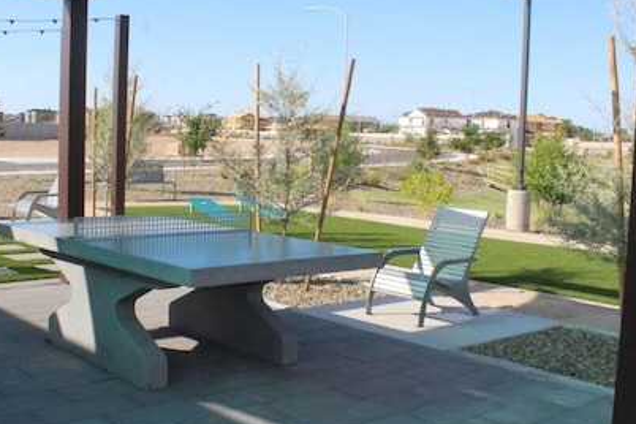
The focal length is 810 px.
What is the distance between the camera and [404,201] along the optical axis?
21.5 meters

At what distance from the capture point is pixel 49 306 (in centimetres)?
715

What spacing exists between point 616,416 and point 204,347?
3011 millimetres

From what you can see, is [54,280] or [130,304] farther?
[54,280]

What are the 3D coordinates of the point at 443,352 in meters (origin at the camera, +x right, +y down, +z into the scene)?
(0.94, 1.05, 6.17)

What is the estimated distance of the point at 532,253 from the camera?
1252 cm

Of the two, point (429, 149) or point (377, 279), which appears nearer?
point (377, 279)

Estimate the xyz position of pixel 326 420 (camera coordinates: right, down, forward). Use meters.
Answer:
(0.05, 1.15, 4.50)

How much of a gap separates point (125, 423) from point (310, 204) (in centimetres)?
503

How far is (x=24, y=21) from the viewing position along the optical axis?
9.75m

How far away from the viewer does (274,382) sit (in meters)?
5.19

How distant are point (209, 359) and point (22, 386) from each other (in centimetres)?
133

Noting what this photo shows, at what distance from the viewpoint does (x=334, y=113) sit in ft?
29.7

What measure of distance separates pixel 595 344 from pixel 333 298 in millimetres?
2689

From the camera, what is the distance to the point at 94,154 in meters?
14.1

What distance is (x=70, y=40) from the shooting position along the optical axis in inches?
308

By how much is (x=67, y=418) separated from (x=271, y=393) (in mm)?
1253

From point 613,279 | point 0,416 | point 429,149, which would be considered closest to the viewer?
point 0,416

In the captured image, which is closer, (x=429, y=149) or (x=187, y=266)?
(x=187, y=266)

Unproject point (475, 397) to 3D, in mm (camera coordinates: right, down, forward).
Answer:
(966, 1147, 5069)

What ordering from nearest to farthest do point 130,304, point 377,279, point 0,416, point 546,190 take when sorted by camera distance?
point 0,416 < point 130,304 < point 377,279 < point 546,190

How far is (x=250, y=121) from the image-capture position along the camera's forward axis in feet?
38.2

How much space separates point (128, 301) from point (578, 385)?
301 centimetres
